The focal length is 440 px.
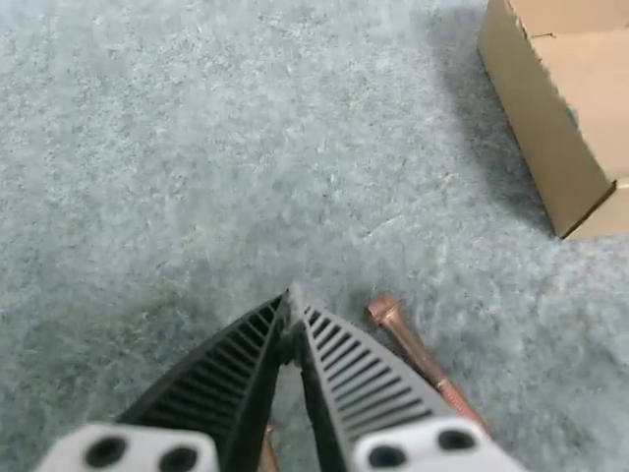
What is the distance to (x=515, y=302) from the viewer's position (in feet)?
0.689

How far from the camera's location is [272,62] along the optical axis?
0.295 m

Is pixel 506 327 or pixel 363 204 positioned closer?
pixel 506 327

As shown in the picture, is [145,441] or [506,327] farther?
[506,327]

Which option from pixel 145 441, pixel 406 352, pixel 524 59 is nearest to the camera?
pixel 145 441

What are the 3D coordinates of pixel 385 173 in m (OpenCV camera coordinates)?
(0.040, -0.035, 0.248)

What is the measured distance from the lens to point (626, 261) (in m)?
0.217

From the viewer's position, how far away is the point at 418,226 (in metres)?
0.232

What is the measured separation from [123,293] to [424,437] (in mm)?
185

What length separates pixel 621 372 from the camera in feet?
0.633

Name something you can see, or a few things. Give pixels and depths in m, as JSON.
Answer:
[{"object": "bolt", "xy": [413, 355], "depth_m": 0.193}]

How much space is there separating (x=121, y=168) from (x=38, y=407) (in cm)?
13.1

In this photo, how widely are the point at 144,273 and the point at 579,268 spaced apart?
0.215 metres

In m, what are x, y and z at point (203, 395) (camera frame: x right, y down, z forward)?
(-0.022, 0.032, 0.089)

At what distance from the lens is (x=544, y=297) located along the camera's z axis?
0.691 feet

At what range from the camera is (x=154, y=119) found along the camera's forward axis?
0.903ft

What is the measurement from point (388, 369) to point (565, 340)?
14.5 centimetres

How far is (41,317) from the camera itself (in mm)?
218
